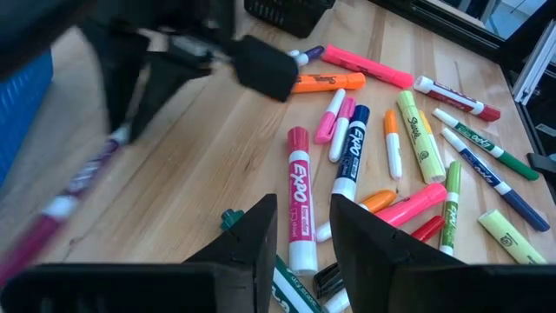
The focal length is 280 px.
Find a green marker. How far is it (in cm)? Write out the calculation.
Pixel: (487, 146)
Endpoints: (433, 110), (536, 178)
Size in pixels = √((536 − 433)² + (178 − 110)²) = 123 px
Real size ≈ 13.6 cm
Depth = focal length × real size / size in pixels = 280 × 13.6 / 123 = 31.0 cm
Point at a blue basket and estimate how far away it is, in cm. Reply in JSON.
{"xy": [23, 88], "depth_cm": 17.4}
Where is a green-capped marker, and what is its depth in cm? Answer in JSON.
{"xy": [294, 298], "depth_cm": 15.9}
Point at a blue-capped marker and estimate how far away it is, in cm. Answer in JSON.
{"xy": [508, 194], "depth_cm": 28.5}
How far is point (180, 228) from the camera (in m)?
0.18
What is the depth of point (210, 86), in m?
0.26
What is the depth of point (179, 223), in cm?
18.0
